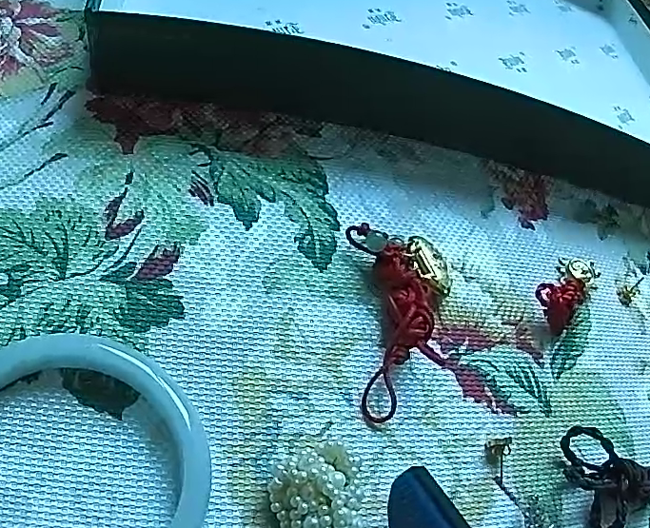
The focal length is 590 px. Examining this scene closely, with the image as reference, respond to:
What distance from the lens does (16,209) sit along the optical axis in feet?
0.51

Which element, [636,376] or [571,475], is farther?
[636,376]

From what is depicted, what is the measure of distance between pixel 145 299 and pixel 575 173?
187 mm

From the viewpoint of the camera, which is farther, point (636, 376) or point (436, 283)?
point (636, 376)

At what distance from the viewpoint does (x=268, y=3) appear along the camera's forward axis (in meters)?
0.25

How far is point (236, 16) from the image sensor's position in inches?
9.19

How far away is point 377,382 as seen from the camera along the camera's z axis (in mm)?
162

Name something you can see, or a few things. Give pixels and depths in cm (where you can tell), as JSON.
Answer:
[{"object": "pale jade bangle", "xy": [189, 438]}, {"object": "open dark green box", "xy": [408, 86], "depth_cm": 19.6}]

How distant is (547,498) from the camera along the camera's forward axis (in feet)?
0.53

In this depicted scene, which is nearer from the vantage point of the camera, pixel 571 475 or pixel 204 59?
pixel 571 475

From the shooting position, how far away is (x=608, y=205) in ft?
0.81

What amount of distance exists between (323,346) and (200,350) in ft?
0.11

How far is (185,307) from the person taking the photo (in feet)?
0.51

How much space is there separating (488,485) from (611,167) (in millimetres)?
151

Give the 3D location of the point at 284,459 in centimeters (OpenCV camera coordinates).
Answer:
(-0.9, 4.9, 14.3)

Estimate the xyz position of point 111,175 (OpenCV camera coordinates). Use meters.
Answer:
(-0.065, -0.028, 0.173)

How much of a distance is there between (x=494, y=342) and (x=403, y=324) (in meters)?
0.04

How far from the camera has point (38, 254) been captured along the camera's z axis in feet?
0.49
